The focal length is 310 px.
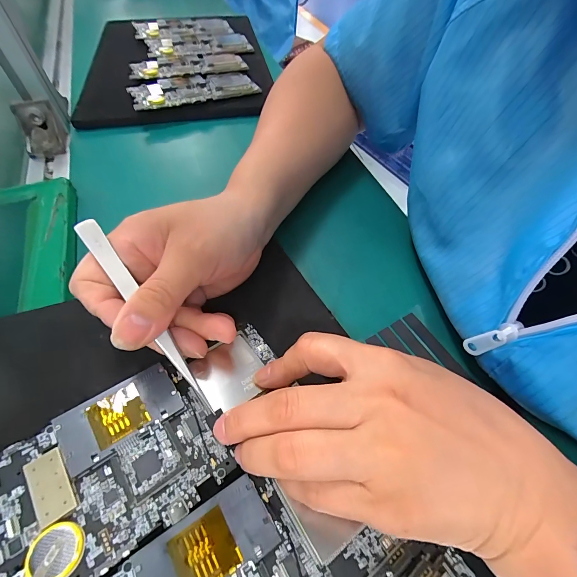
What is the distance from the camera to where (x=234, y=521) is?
143mm

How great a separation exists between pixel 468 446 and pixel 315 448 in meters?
0.061

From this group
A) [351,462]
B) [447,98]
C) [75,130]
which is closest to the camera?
[351,462]

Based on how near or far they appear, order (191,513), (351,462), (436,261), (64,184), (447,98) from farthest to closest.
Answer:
(64,184) > (436,261) > (447,98) > (191,513) > (351,462)

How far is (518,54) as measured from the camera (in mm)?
169

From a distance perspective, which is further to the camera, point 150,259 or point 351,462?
point 150,259

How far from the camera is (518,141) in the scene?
0.600 feet

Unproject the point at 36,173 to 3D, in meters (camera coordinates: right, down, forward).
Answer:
(-0.262, -0.120, 0.320)

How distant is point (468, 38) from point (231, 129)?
27.5 centimetres

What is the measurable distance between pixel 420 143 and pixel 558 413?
0.190 meters

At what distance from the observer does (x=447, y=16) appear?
7.60 inches

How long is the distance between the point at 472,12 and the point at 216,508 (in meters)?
0.294

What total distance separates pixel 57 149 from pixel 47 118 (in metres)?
0.032

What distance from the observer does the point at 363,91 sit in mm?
279

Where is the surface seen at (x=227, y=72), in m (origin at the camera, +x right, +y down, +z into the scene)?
(-0.082, -0.288, 0.411)

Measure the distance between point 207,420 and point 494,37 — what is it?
0.266m

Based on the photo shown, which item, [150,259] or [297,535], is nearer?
[297,535]

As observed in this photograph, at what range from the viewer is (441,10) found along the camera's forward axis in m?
0.198

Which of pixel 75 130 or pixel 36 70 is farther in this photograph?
pixel 75 130

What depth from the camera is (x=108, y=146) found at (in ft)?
1.164

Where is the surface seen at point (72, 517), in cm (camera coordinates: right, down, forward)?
(-9.6, 10.2, 13.8)

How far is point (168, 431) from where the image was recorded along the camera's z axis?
0.166 metres

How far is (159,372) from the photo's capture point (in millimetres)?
181
